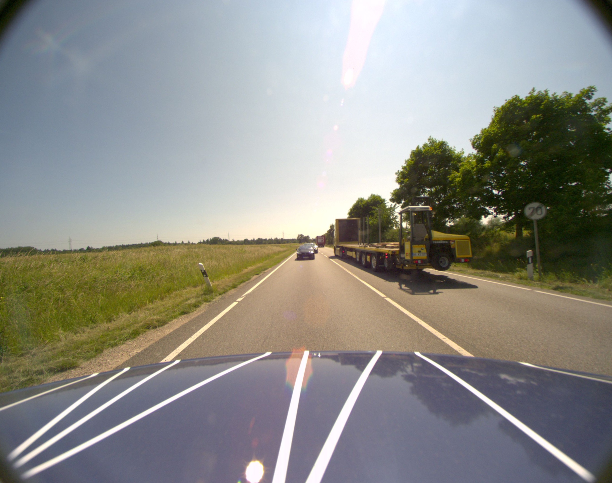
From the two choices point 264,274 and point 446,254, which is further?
point 264,274

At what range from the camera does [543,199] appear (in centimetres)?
1085

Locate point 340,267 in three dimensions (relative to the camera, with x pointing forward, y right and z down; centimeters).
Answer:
(1359, 210, 151)

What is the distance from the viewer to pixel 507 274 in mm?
9451

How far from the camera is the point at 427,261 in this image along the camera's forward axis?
6434mm

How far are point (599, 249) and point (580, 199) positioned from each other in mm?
2333

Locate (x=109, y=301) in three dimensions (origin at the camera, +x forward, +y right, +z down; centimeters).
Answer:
(579, -532, 155)

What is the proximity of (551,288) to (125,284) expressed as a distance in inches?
564

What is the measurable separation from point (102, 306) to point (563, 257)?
705 inches

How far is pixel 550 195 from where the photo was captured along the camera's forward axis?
10.7 meters

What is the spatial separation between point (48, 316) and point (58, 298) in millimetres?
2247

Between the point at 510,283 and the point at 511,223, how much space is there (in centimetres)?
958

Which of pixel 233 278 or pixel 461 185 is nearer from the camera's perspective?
pixel 233 278

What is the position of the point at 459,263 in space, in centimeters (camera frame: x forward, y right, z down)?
(572, 406, 53)

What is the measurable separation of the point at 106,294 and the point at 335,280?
25.6 feet

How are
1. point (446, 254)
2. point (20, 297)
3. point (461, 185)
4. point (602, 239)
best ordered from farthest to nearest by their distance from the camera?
point (461, 185) > point (602, 239) > point (20, 297) > point (446, 254)

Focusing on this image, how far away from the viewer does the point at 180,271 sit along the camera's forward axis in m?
9.80

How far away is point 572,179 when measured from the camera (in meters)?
9.84

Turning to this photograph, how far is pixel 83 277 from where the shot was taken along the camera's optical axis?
728 centimetres

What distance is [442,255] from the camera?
5.80m

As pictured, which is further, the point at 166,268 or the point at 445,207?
the point at 166,268

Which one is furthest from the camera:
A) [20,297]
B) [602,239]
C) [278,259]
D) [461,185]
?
[278,259]

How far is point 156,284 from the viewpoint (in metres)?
7.58
